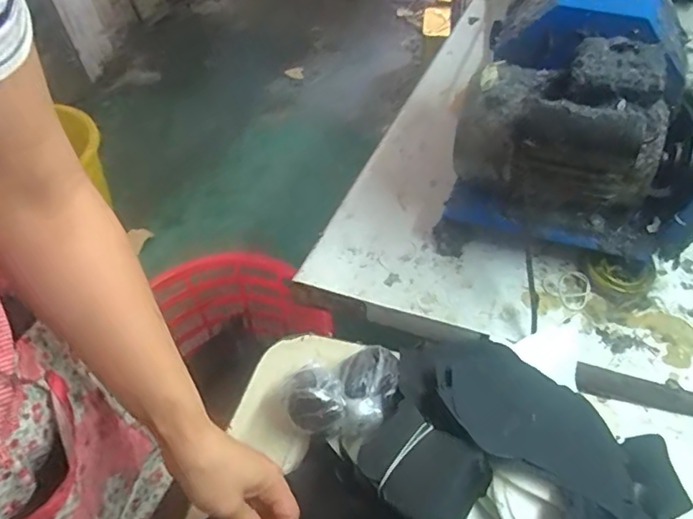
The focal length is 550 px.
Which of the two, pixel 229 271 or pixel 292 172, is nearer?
pixel 229 271

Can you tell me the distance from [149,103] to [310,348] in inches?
77.25

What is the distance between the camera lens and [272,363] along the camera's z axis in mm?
594

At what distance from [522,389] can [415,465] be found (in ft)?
0.412

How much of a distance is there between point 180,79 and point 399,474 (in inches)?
85.96

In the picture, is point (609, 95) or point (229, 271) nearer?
point (609, 95)

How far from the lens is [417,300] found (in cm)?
61.9

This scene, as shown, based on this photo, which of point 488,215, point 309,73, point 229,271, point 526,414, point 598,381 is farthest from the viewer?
point 309,73

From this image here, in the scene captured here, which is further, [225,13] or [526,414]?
[225,13]

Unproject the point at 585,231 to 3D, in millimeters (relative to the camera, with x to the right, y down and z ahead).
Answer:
(269, -31, 585)

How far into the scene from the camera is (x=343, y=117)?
2.070 metres

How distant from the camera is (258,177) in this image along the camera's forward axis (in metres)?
1.934

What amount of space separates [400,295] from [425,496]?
24.4 cm

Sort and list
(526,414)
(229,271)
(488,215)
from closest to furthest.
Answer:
(526,414)
(488,215)
(229,271)

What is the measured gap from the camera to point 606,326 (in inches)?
22.18

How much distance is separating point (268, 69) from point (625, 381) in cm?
203.4

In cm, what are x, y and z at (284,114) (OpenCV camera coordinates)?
(-22.7, -55.1, 210.4)

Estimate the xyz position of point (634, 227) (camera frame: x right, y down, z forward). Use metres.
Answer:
(0.322, -0.036, 0.577)

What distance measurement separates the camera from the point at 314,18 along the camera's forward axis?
8.038 feet

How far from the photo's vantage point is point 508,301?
0.605 m

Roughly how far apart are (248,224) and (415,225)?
3.879ft

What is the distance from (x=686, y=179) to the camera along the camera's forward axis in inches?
21.21

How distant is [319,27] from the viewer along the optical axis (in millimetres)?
2401
